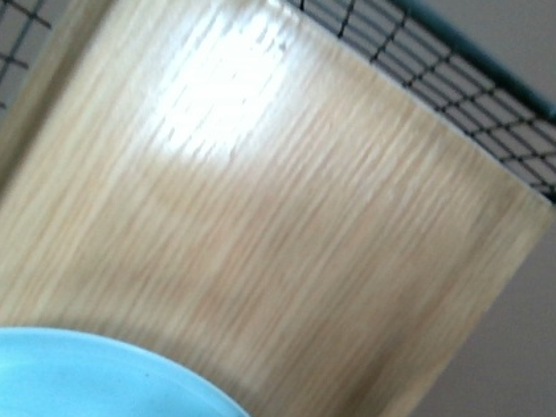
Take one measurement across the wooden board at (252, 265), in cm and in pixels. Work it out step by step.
Physical size ≈ 15.2 cm
Endpoints: (6, 119), (436, 375)
Apparent size = √((436 - 6)² + (375 - 119)²) = 500 px
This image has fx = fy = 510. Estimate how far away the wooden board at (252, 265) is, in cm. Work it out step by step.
Distance from the camera = focal length × physical size / apparent size = 510 × 15.2 / 500 = 15.5 cm
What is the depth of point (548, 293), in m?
0.34
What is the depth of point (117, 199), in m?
0.15
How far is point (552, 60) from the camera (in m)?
0.31
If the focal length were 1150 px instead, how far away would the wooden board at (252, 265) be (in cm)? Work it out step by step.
Distance from the camera = focal length × physical size / apparent size = 1150 × 15.2 / 500 = 35.0 cm
